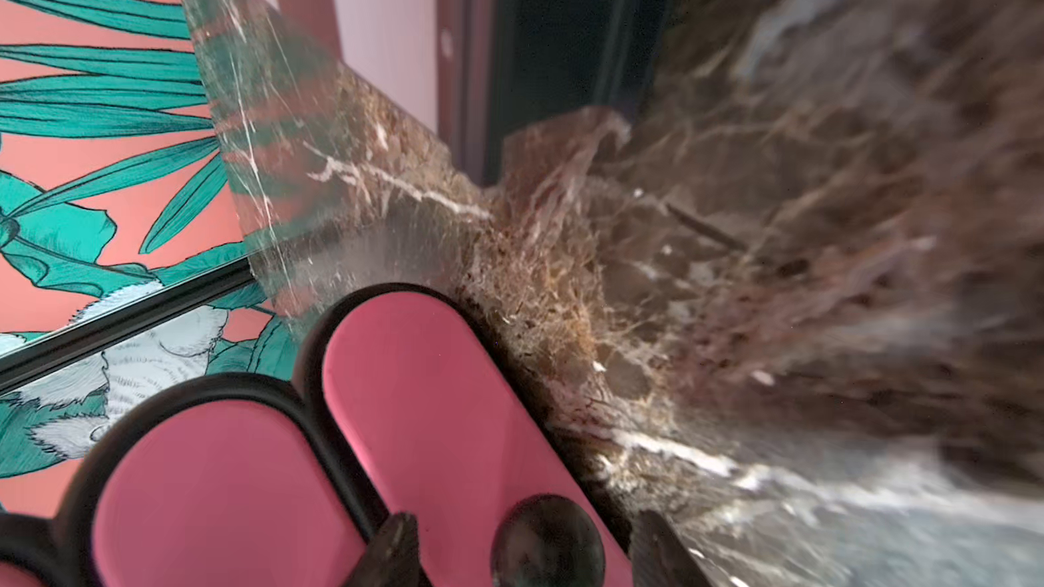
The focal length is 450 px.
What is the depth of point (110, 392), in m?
0.58
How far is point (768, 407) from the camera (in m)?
0.09
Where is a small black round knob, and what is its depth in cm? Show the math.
Position in the image: (545, 552)
Opposite edges: (491, 565), (604, 565)
Span in pixels = 604 - 491 = 113 px
Real span ≈ 2.9 cm
Depth = focal length · real span / span in pixels = 450 · 2.9 / 113 = 11.5 cm
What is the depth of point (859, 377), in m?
0.07
